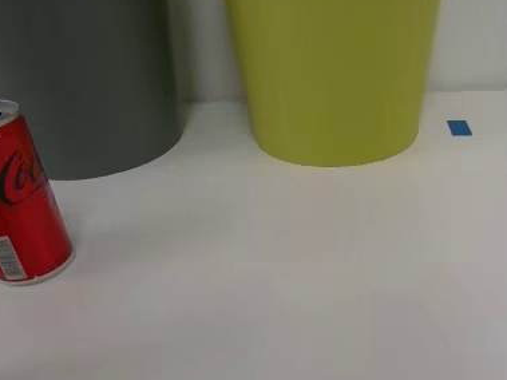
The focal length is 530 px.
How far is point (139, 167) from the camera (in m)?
0.47
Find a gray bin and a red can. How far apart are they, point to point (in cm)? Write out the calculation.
Gray bin: at (78, 10), depth ≈ 37.8 cm
Red can: at (24, 194), depth ≈ 31.0 cm
Gap across the image ≈ 14.4 cm
Depth gap = 37.8 − 31.0 = 6.8 cm
Distance = √(gap across the image² + depth gap²) = √(14.4² + 6.8²) = 15.9 cm
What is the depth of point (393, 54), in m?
0.40
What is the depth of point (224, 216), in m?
0.40
